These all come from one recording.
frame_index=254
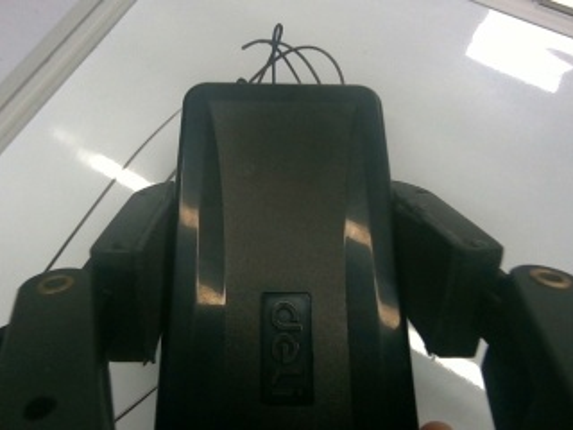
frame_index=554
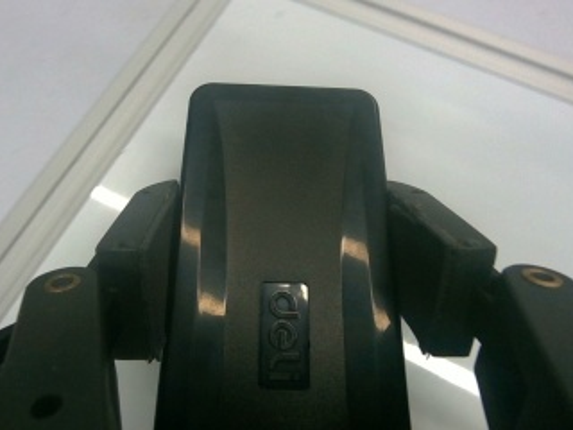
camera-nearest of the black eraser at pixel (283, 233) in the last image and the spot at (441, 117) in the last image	the black eraser at pixel (283, 233) in the last image
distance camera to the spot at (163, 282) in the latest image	7.5 cm
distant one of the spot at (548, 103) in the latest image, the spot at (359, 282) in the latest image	the spot at (548, 103) in the latest image
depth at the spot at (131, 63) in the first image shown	13.6 cm
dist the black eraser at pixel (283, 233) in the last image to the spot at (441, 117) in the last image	9.3 cm
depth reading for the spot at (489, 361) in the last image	7.0 cm
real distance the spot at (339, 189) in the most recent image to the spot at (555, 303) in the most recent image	4.2 cm
